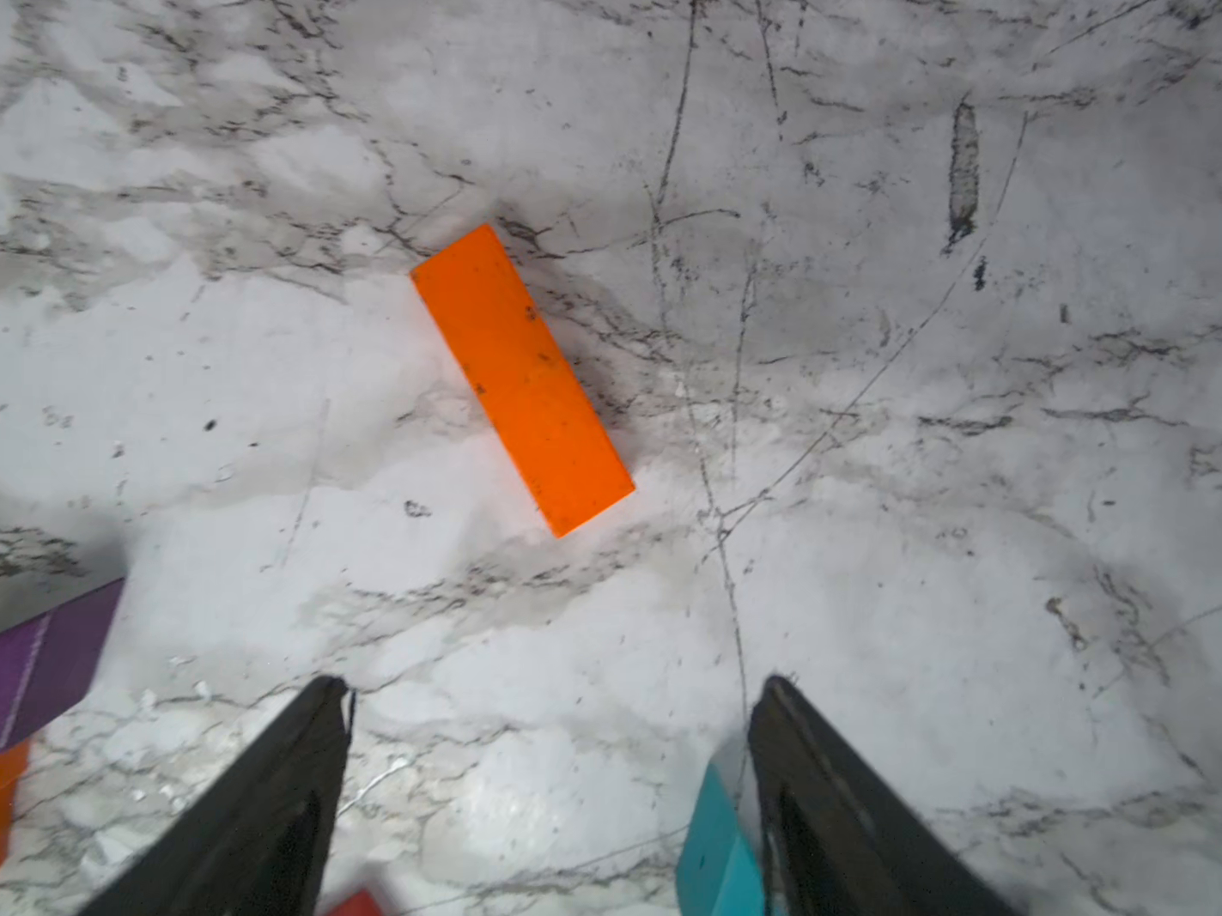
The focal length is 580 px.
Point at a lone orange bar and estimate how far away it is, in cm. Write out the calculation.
Position in the image: (522, 378)
Endpoints: (448, 246), (597, 515)
Size in pixels = sqrt((597 - 448)**2 + (515 - 246)**2) = 308 px
True size ~ 8.9 cm
Distance from the camera = focal length * true size / size in pixels = 580 * 8.9 / 308 = 16.8 cm
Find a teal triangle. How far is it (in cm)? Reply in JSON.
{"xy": [715, 854], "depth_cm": 16.7}
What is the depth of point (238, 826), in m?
0.07
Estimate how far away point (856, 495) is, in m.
0.19
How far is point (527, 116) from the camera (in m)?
0.19
